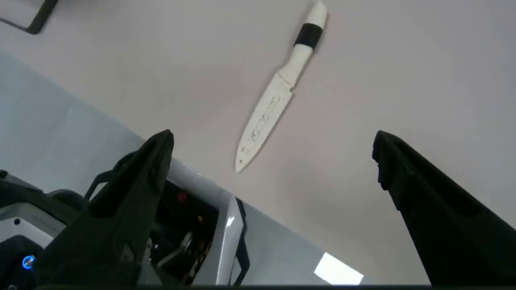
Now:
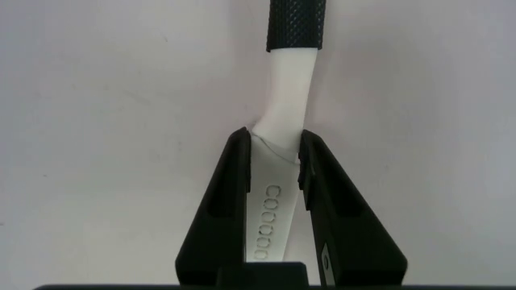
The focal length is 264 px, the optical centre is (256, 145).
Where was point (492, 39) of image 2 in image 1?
[422, 34]
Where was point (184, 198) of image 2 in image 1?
[238, 93]
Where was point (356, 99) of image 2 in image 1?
[342, 54]
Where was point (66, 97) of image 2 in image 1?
[195, 31]
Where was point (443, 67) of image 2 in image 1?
[393, 45]
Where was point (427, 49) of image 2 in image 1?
[384, 34]
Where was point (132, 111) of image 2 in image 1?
[224, 42]
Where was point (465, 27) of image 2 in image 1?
[406, 26]
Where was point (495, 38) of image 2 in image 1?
[423, 33]
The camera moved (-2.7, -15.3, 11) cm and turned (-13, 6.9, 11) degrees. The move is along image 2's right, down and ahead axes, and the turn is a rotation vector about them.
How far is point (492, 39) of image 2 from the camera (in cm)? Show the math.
Same point in image 1: (422, 34)
Lens distortion: small
With the camera's turn undone = (422, 34) rotated by (13, -6.9, -11) degrees = (369, -65)
Parallax in x = 369 - 492 = -123 px
Pixels from centre = 369 - 256 = 113 px
Depth = (focal length × move right - pixels from centre × move ahead) / parallax = (264 × (-2.7) - 113 × 11) / (-123) = (-712.8 - 1243) / (-123) = -1955.8 / (-123) = 15.9 cm
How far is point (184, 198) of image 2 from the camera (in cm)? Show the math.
Same point in image 1: (238, 93)
Lens distortion: small
With the camera's turn undone = (238, 93) rotated by (13, -6.9, -11) degrees = (186, 34)
Parallax in y = 34 - 198 = -164 px
Pixels from centre = 34 - 145 = -111 px
Depth = (focal length × move down - pixels from centre × move ahead) / parallax = (264 × (-15.3) - (-111) × 11) / (-164) = (-4039.2 - (-1221)) / (-164) = -2818.2 / (-164) = 17.2 cm
